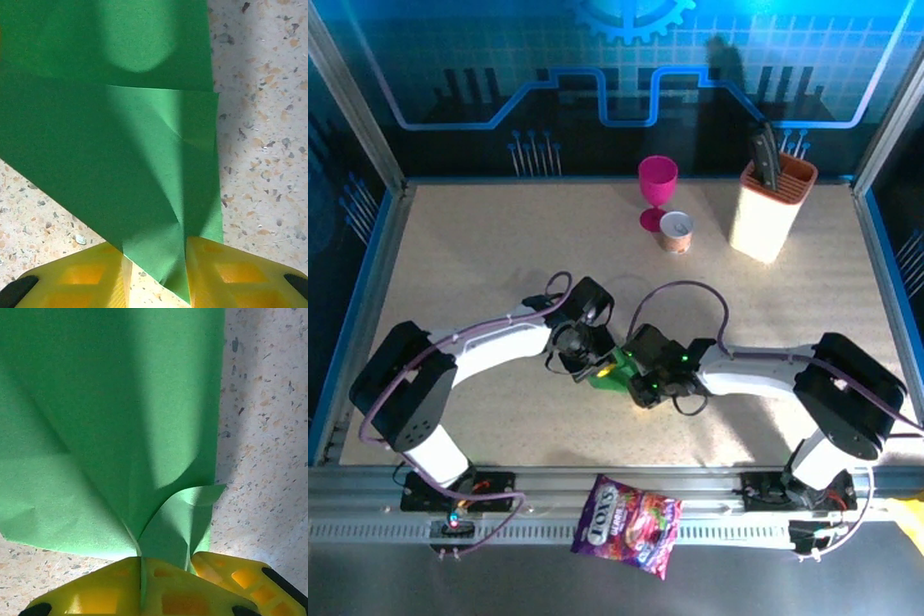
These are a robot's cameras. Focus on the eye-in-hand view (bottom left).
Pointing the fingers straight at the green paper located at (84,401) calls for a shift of 19 mm to the left and 49 mm up.
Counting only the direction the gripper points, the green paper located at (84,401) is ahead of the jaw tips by 27 mm.
